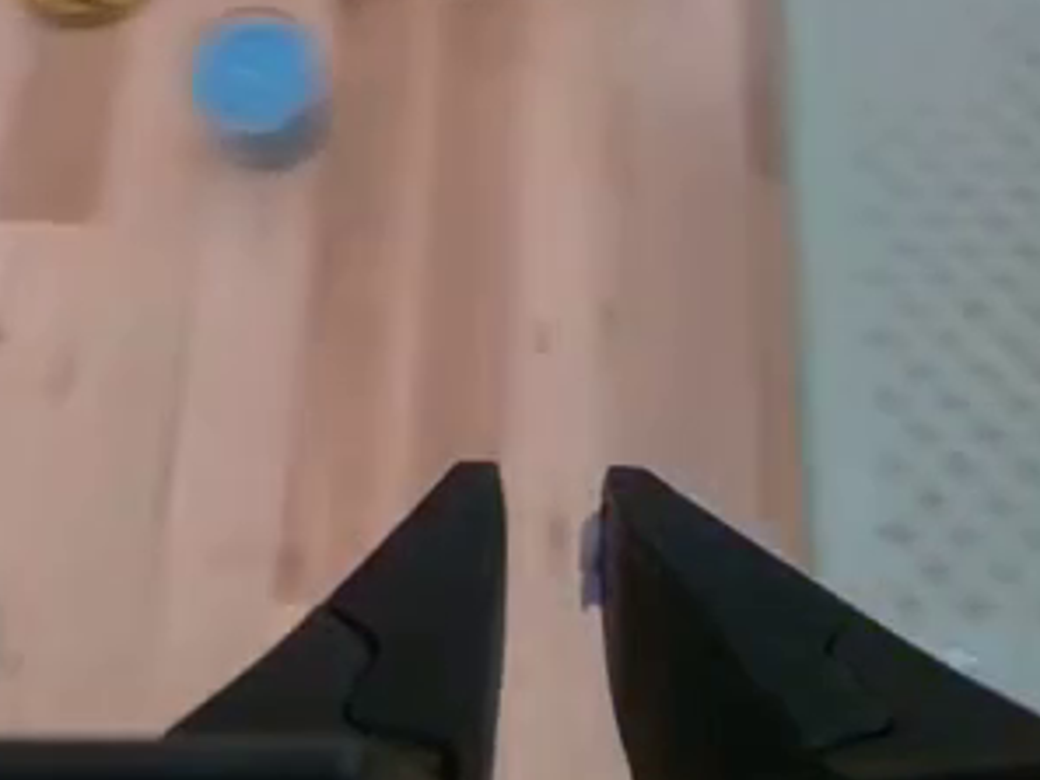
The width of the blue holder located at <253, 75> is 52 millimetres.
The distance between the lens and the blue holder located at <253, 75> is 439 millimetres.
